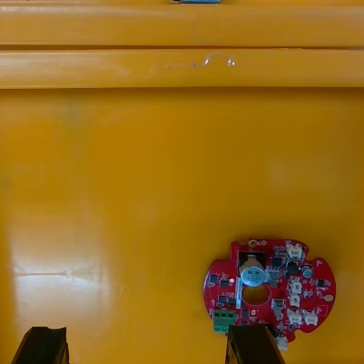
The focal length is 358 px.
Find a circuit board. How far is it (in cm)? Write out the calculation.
Location: (272, 293)
Opposite edges: (207, 273), (332, 306)
Span in pixels = sqrt((332 - 207)**2 + (306 - 273)**2) = 129 px
Real span ~ 9.0 cm
Distance = focal length * real span / span in pixels = 358 * 9.0 / 129 = 25.0 cm
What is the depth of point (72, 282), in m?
0.25
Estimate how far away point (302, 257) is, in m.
0.23
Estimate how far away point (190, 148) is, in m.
0.22
